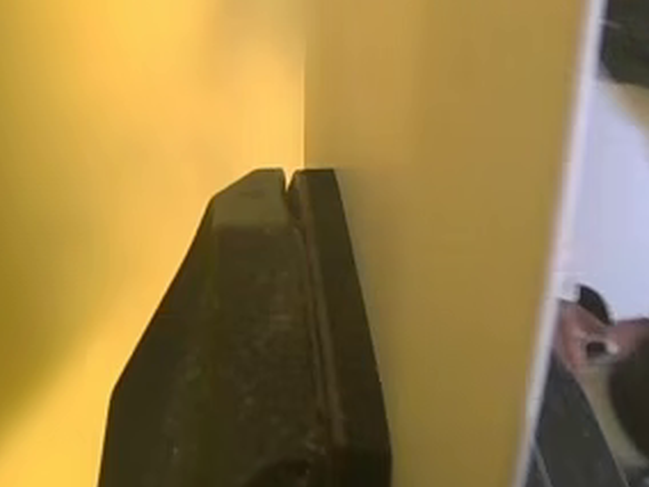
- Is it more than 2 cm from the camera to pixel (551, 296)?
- Yes.
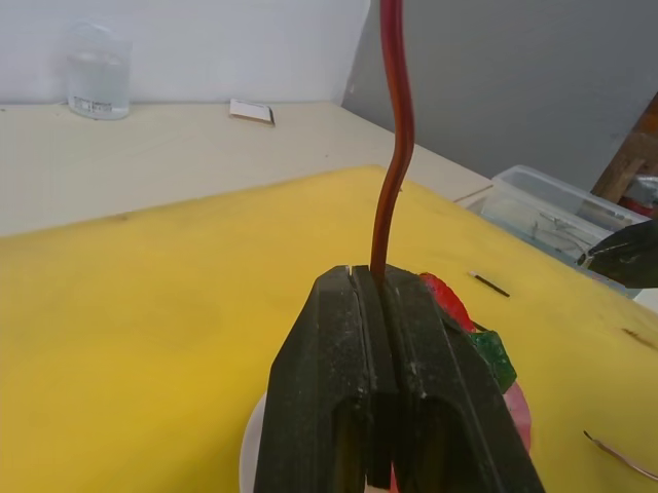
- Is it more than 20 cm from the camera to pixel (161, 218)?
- Yes.
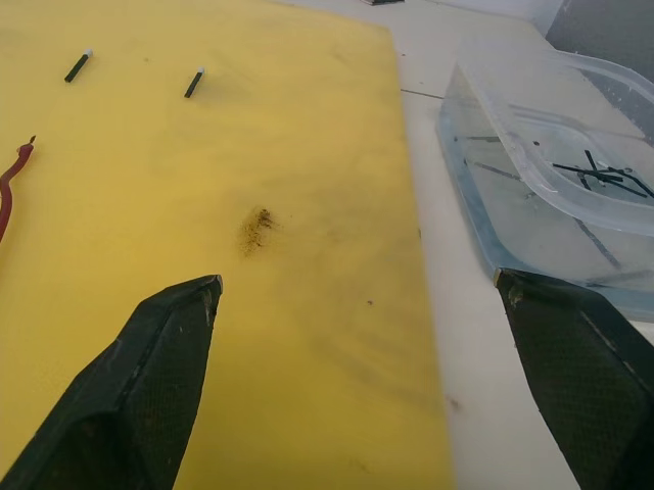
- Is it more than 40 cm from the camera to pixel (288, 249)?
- No.
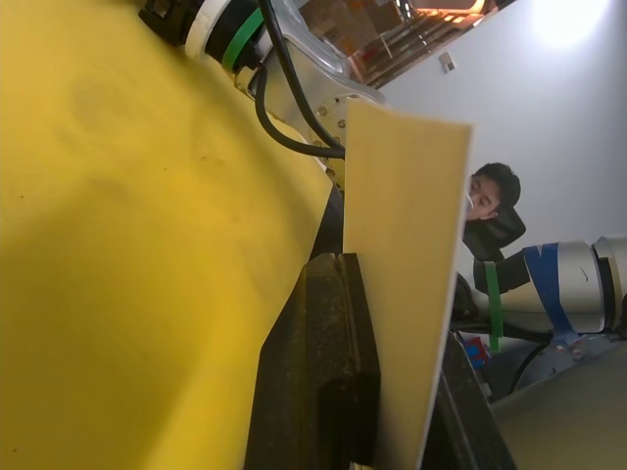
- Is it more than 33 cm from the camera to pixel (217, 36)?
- No.
